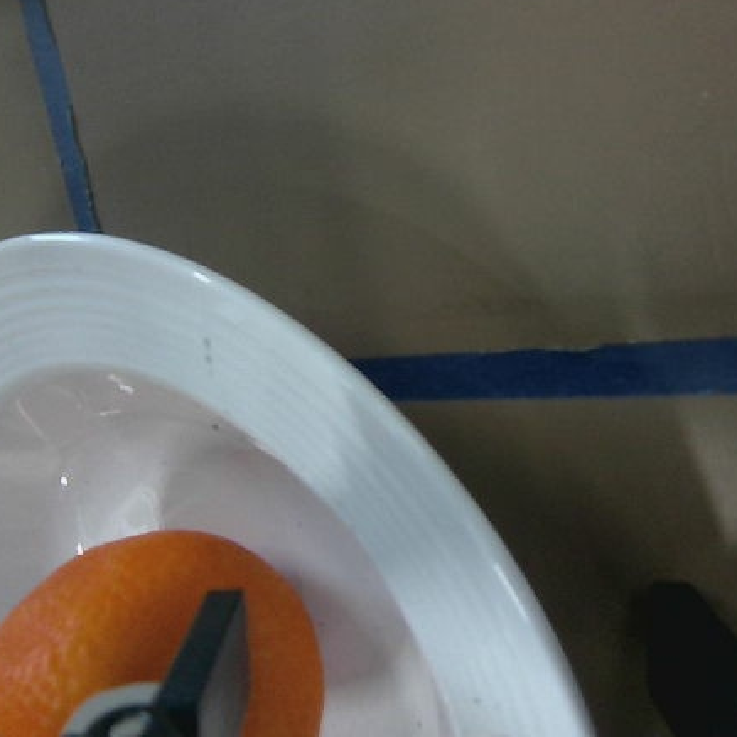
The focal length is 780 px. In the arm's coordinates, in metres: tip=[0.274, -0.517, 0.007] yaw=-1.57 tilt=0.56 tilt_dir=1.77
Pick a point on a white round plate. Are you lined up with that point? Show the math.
White round plate: pixel (88, 390)
Spot straight below the gripper: (462, 594)
Offset right in the picture ≈ -0.084 m
Offset up in the picture ≈ 0.040 m
Picture right, in the arm's axes = (cos(yaw), sin(yaw)) = (cos(-1.57), sin(-1.57)) = (0.001, -1.000)
Picture up, in the arm's axes = (-sin(yaw), cos(yaw)) = (1.000, 0.001)
Move = offset right × picture right + offset up × picture up = -0.084 × (0.001, -1.000) + 0.040 × (1.000, 0.001) = (0.040, 0.084) m
New position = tip + move = (0.274, -0.517) + (0.040, 0.084) = (0.314, -0.433) m
Distance to move = √(0.040² + 0.084²) = 0.093 m
Lined up (within 0.02 m)? 0.093 ≥ 0.02, so no
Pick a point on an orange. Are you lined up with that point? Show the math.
Orange: pixel (107, 619)
Spot straight below the gripper: (462, 594)
Offset right in the picture ≈ -0.049 m
Offset up in the picture ≈ 0.007 m, after correcting for the viewing angle (in raw pixels, the point is below the landing spot)
Picture right, in the arm's axes = (cos(yaw), sin(yaw)) = (cos(-1.57), sin(-1.57)) = (0.001, -1.000)
Picture up, in the arm's axes = (-sin(yaw), cos(yaw)) = (1.000, 0.001)
Move = offset right × picture right + offset up × picture up = -0.049 × (0.001, -1.000) + 0.007 × (1.000, 0.001) = (0.007, 0.049) m
New position = tip + move = (0.274, -0.517) + (0.007, 0.049) = (0.281, -0.468) m
Distance to move = √(0.007² + 0.049²) = 0.049 m
Lined up (within 0.02 m)? 0.049 ≥ 0.02, so no
